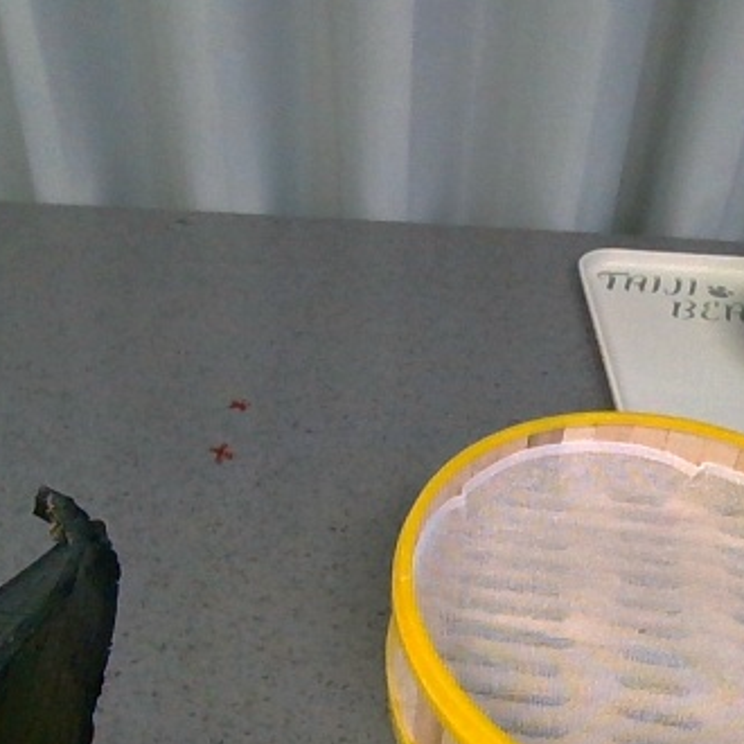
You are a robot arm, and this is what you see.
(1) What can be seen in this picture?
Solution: There is a grey speckled surface with small red marks, a round yellow-rimmed basket with a white liner, a white tray with writing, a dark object at the left edge and a pale curtain behind.
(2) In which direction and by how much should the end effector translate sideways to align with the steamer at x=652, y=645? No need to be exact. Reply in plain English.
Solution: Centering the tool tip on the steamer at x=652, y=645 calls for a sideways translation of 9 cm right.
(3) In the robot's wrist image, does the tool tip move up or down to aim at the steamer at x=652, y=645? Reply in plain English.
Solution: Seen from the hand camera, aiming at the steamer at x=652, y=645 calls for a shift down.
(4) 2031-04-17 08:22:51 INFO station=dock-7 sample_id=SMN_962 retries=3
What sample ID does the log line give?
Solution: SMN_962
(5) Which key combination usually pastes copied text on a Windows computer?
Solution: Ctrl+V
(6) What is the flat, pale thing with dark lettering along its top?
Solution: It is a white tray.
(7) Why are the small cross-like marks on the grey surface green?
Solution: They aren't green; they're red.
